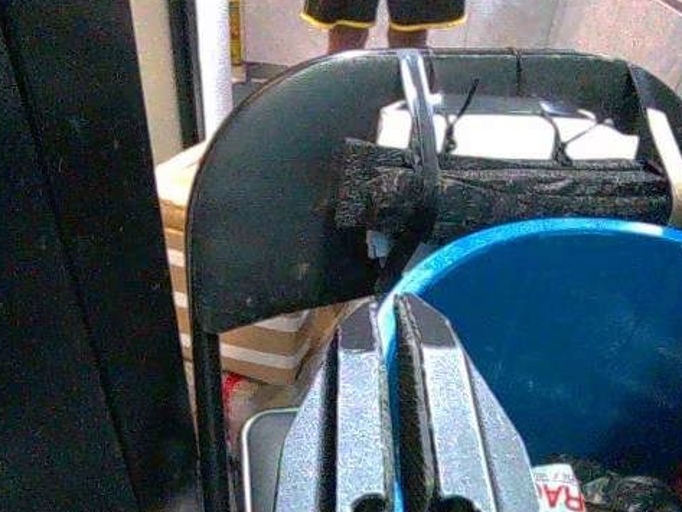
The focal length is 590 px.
Depth of pixel [403, 271] from the viewer in mm? Answer in JSON.
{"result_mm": 380}
Estimate depth: pixel [205, 64]. Use mm. Answer in JSON.
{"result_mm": 1016}
What's the front-to-back distance from pixel [52, 94] to pixel [294, 110], relative to the camera in mm? Answer in JSON.
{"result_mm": 183}
Please tell me whether pixel [111, 496] or pixel [433, 65] is farther from the camera. Answer in JSON.
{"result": "pixel [433, 65]"}
Give the depth of pixel [116, 126] relative to the camera. Use mm. Answer in JSON.
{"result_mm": 271}
What is the Euclidean distance between pixel [403, 271] and pixel [111, 496] in mm? Answer in JSON.
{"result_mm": 217}
Find the real distance, not the image one, between pixel [294, 110] and pixel [52, 94]. Use mm. Answer in JSON.
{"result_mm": 203}
